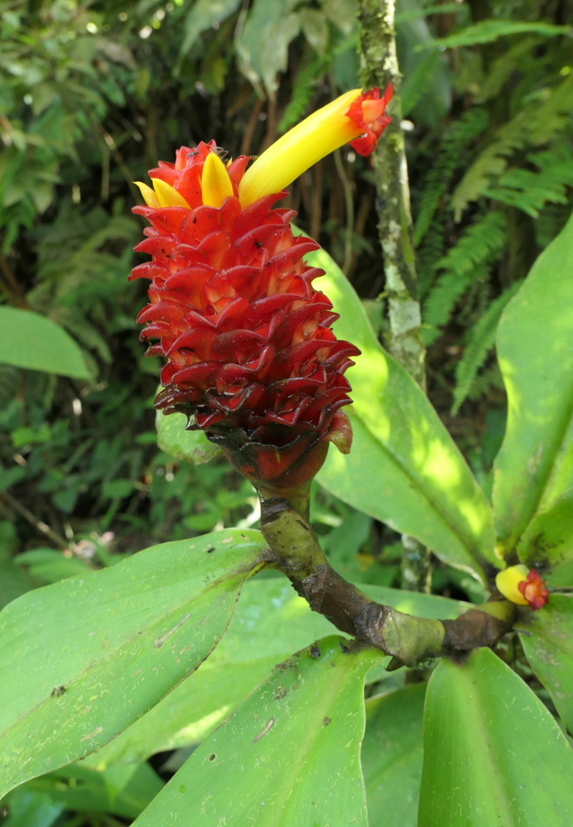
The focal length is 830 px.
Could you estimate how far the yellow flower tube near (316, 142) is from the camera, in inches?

Looks like 9.8 in.

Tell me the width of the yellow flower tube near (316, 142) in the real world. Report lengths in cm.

My estimate is 1.2 cm.

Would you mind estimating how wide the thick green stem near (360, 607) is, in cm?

Just about 1.3 cm.

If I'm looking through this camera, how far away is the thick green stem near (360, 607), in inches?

Maybe 11.2 in.

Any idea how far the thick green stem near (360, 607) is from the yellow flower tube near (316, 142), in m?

Straight line: 0.152 m.

